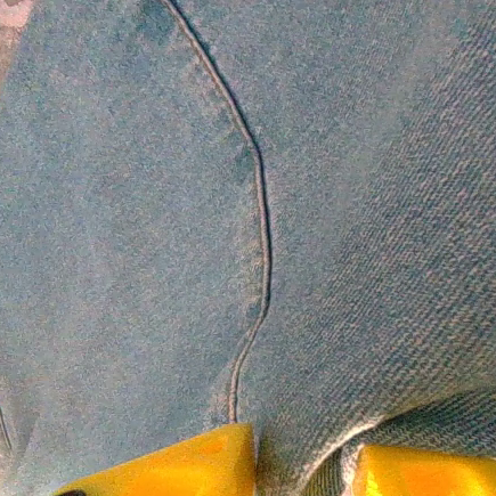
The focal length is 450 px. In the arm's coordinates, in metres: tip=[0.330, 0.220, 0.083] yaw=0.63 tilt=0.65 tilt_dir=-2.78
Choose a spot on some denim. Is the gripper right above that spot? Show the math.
Denim: pixel (425, 250)
Where the gripper would land: (302, 441)
Offset right in the picture ≈ 0.013 m
Offset up in the picture ≈ 0.037 m
Picture right, in the arm's axes = (cos(yaw), sin(yaw)) = (cos(0.63), sin(0.63)) = (0.808, 0.589)
Picture up, in the arm's axes = (-sin(yaw), cos(yaw)) = (-0.589, 0.808)
Move = offset right * picture right + offset up * picture up = 0.013 * (0.808, 0.589) + 0.037 * (-0.589, 0.808) = (-0.011, 0.038) m
New position = tip + move = (0.330, 0.220) + (-0.011, 0.038) = (0.319, 0.258) m
Length of the move = sqrt((-0.011)^2 + 0.038^2) = 0.040 m
Lined up (within 0.02 m)? 0.040 >= 0.02, so no
